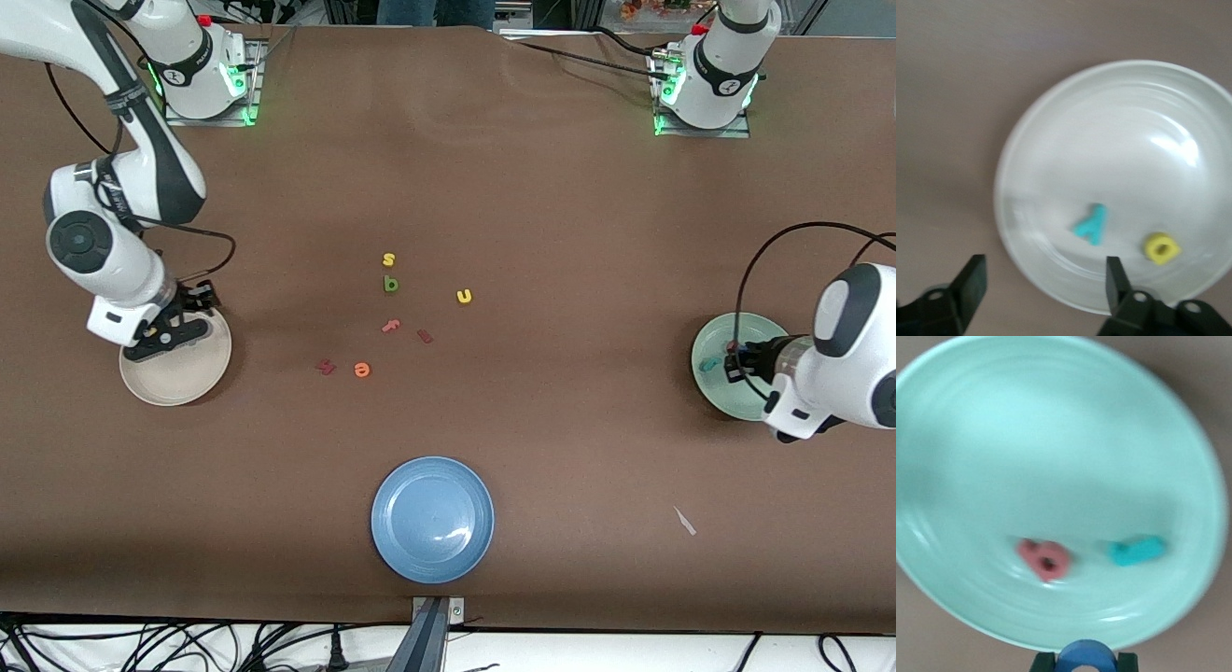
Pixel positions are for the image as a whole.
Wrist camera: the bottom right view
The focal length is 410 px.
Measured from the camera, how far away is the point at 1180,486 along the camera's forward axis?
8.49 inches

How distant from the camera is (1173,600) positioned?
23.5 centimetres

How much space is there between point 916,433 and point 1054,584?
12.3 centimetres

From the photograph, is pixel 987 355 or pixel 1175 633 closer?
pixel 987 355

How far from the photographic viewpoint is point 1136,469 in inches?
8.74

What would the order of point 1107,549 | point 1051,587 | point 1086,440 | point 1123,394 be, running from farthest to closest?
point 1051,587
point 1107,549
point 1086,440
point 1123,394

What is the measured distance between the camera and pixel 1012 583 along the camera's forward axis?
27.7 cm

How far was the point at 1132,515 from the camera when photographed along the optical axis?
0.235 metres

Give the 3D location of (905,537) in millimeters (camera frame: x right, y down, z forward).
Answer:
(-96, 21, 261)

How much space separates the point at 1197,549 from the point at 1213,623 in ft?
0.242

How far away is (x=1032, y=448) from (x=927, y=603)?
0.160 metres

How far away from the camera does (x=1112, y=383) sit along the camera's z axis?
19.9 cm

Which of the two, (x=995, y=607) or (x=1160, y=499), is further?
(x=995, y=607)

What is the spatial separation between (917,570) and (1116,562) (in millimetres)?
125

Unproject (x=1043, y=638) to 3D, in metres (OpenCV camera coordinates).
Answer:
(-0.013, 0.090, 0.273)

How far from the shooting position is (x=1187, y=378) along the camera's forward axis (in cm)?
19.9

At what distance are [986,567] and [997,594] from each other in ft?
0.066

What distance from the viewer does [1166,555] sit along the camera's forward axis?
238 millimetres

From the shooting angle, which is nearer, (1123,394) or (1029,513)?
(1123,394)

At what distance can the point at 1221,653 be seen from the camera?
0.275 meters

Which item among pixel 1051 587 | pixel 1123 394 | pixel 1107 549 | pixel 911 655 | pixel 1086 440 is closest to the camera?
pixel 1123 394

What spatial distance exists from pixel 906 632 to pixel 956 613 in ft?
0.298

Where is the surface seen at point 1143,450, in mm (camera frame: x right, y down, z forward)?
(42, -28, 215)
